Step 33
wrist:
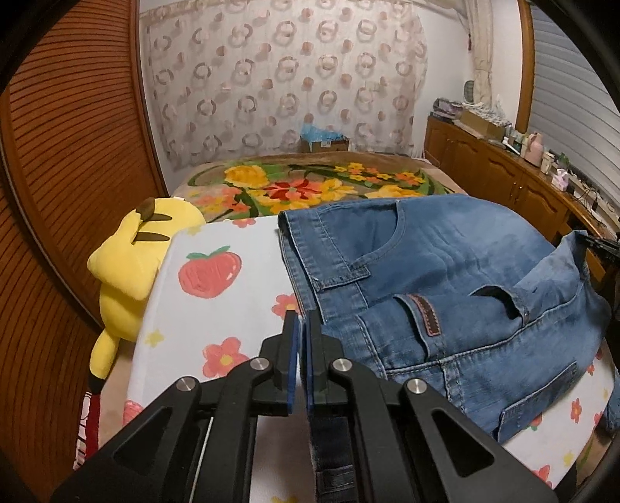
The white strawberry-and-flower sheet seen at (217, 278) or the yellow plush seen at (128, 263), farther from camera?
The yellow plush.
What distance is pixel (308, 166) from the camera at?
About 109.3 cm.
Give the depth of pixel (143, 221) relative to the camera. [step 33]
About 45.9 cm.
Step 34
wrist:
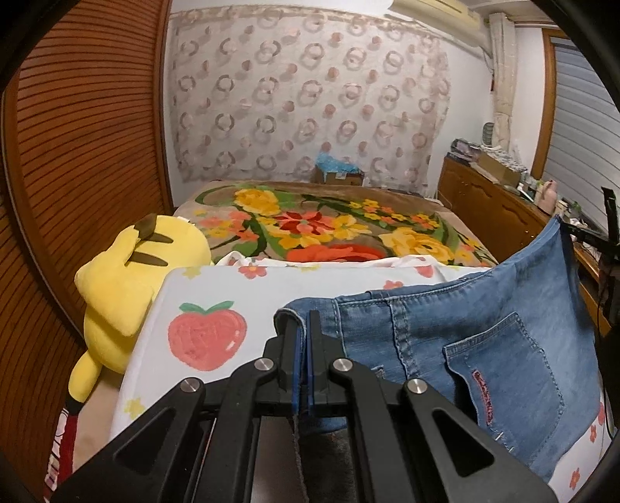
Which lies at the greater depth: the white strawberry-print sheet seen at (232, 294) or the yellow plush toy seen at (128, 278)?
The yellow plush toy.
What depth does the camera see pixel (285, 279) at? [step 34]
About 26.1 cm.
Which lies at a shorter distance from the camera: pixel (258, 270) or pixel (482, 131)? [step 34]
Pixel (258, 270).
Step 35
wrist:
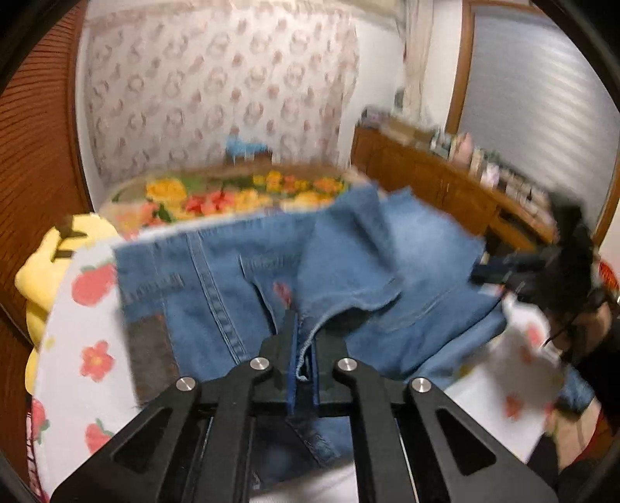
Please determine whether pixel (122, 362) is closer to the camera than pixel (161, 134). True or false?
True.
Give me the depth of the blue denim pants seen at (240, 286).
About 18.4 cm.
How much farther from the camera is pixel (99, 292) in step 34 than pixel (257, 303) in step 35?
9.6 cm.
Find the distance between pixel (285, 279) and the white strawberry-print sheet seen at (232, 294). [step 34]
About 5.8 cm.
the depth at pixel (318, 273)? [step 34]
About 27.4 cm.
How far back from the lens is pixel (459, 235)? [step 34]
About 98.1 cm.
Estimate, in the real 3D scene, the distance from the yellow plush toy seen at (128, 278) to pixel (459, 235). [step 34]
About 123.5 cm.
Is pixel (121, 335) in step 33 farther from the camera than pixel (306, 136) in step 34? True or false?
False.
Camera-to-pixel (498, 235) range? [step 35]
About 101.7 cm.
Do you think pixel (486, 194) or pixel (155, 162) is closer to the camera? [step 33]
Pixel (155, 162).
